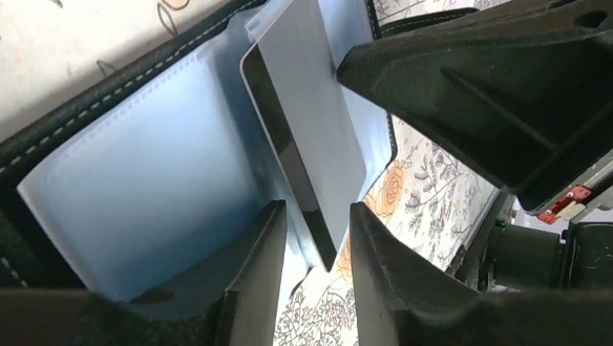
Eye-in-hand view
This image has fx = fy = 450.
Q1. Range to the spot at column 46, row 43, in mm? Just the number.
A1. 87

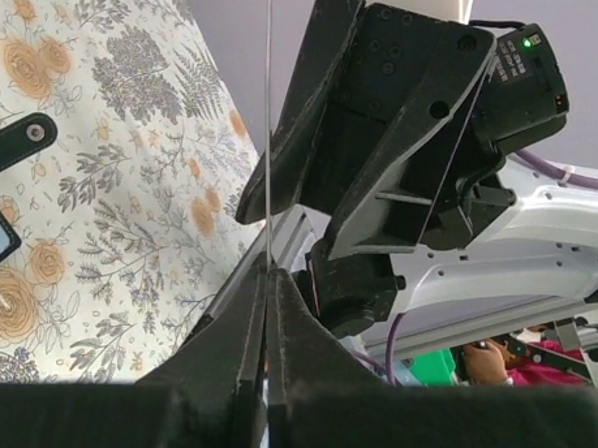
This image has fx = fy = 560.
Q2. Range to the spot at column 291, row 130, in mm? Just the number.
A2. 220

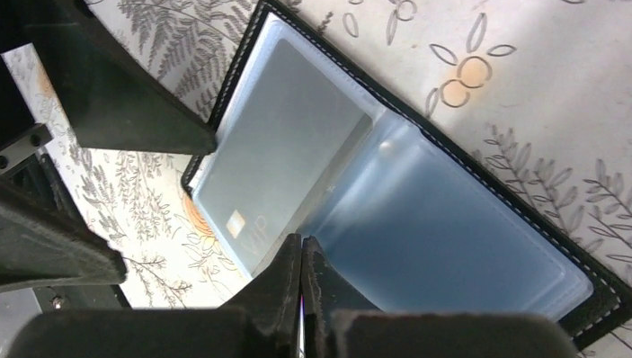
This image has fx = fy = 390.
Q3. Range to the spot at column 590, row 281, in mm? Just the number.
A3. 102

